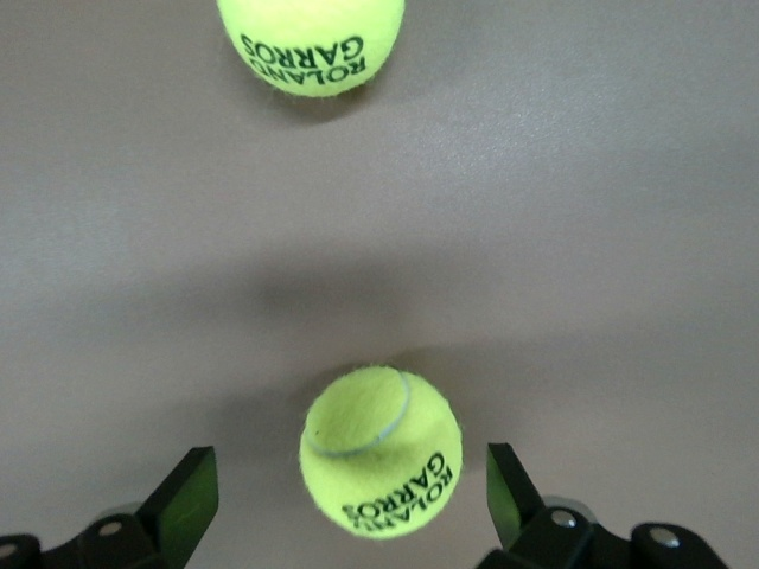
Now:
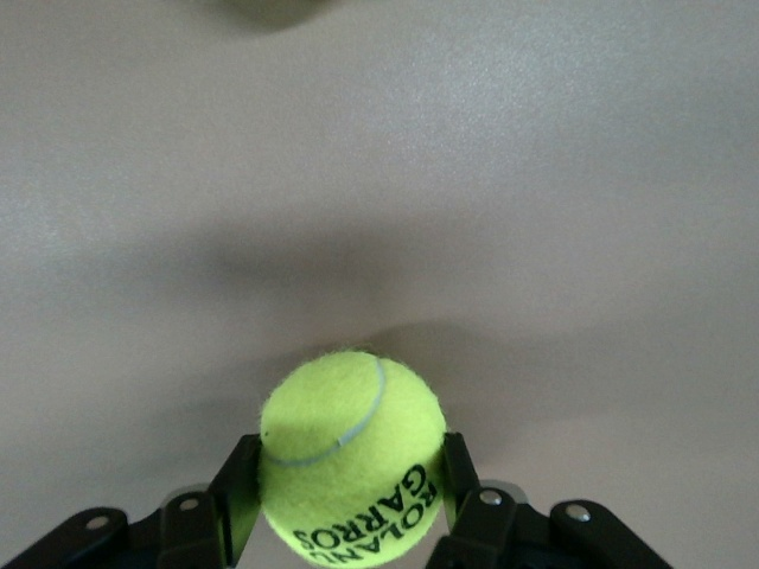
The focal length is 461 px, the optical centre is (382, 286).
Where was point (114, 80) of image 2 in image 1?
[191, 159]
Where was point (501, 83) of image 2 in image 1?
[496, 164]
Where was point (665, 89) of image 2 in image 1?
[627, 169]
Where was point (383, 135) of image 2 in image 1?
[402, 203]
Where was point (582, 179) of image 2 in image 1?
[563, 239]
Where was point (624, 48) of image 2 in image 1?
[593, 137]
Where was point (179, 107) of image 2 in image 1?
[241, 180]
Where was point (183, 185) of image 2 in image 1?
[240, 241]
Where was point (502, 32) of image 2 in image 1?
[496, 125]
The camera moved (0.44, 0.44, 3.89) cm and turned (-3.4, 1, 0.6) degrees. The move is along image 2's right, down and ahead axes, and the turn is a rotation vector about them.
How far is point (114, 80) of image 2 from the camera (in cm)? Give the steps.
Match in image 1: (191, 159)
Lens distortion: small
Corrected for the turn = (191, 159) rotated by (3.4, -1, -0.6) degrees = (176, 130)
Shift in x = 176 - 114 = 62 px
Pixels from centre = 176 - 382 = -206 px
Depth = (focal length × move right - pixels from centre × move ahead) / shift = (461 × 0.44 - (-206) × 3.89) / 62 = (202.84 - (-801.34)) / 62 = 1004.18 / 62 = 16.2 cm
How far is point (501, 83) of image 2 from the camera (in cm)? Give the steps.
Match in image 1: (496, 164)
Lens distortion: small
Corrected for the turn = (496, 164) rotated by (3.4, -1, -0.6) degrees = (488, 134)
Shift in y = 134 - 83 = 51 px
Pixels from centre = 134 - 286 = -152 px
Depth = (focal length × move down - pixels from centre × move ahead) / shift = (461 × 0.44 - (-152) × 3.89) / 51 = (202.84 - (-591.28)) / 51 = 794.12 / 51 = 15.6 cm
